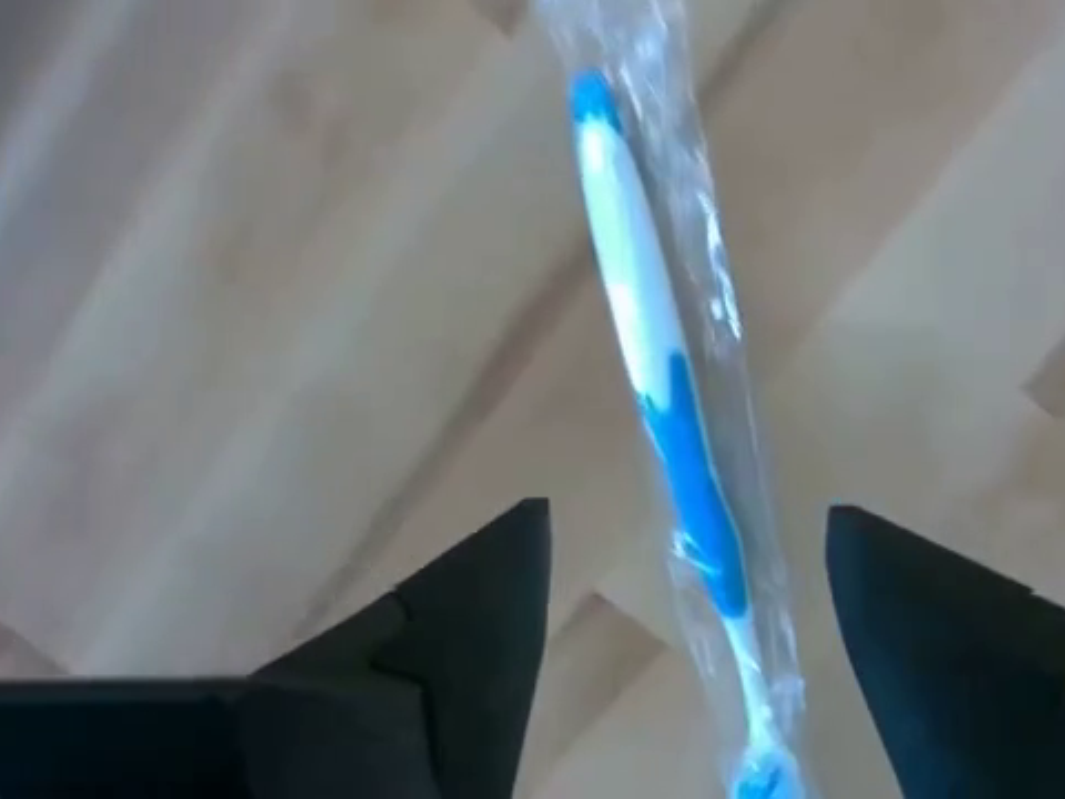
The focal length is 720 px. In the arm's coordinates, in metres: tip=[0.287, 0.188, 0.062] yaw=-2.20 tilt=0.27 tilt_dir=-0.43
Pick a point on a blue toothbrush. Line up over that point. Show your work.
Blue toothbrush: at (653, 378)
Going straight down, the gripper lands at: (685, 478)
Gap right in the picture: about -0.007 m
Gap up in the picture: about 0.021 m
Picture right, in the arm's axes = (cos(yaw), sin(yaw)) = (cos(-2.20), sin(-2.20)) = (-0.589, -0.808)
Picture up, in the arm's axes = (-sin(yaw), cos(yaw)) = (0.808, -0.589)
Move = gap right * picture right + gap up * picture up = -0.007 * (-0.589, -0.808) + 0.021 * (0.808, -0.589) = (0.021, -0.007) m
Goal = tip + move = (0.287, 0.188) + (0.021, -0.007) = (0.308, 0.181) m
Distance to move = sqrt(0.021^2 + (-0.007)^2) = 0.022 m
Lined up before the move (within 0.02 m)? 0.022 >= 0.02, so no
